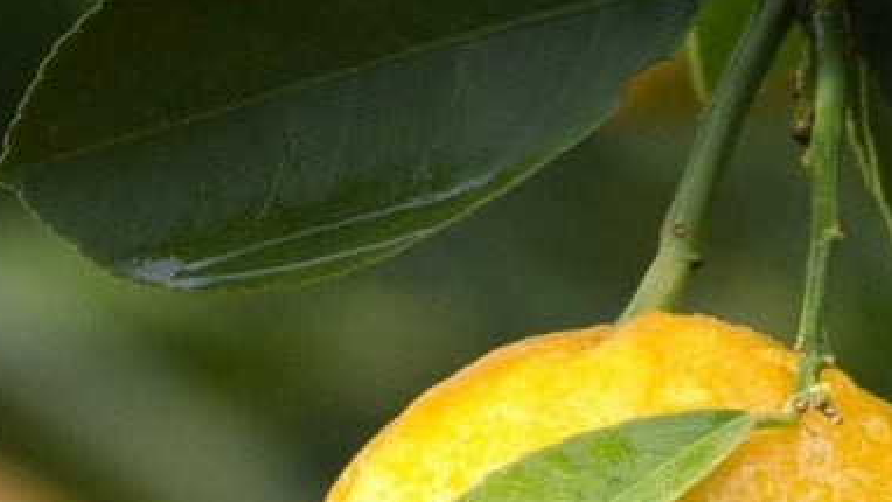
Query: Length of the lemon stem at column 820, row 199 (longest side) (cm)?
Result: 3.1 centimetres
